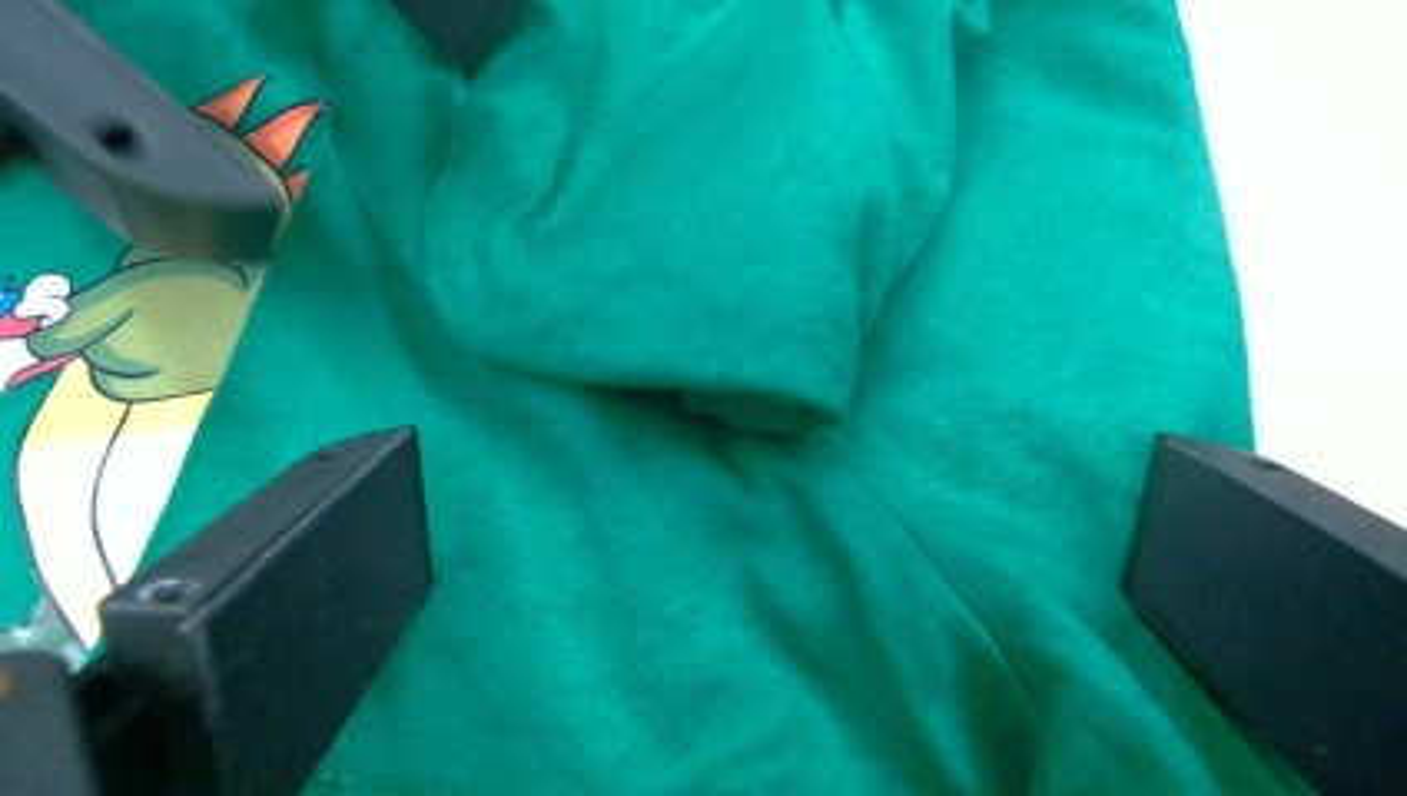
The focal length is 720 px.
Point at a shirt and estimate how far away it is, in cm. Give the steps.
Position in the image: (698, 548)
Opposite edges: (217, 398), (1249, 398)
Span in pixels = 1249 - 217 = 1032 px
Real span ≈ 12.8 cm
Depth = focal length * real span / span in pixels = 720 * 12.8 / 1032 = 8.9 cm
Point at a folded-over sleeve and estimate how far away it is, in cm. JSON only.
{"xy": [665, 250], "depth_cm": 7.8}
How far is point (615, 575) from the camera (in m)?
0.081
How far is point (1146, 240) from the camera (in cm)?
9.4
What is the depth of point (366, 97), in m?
0.102
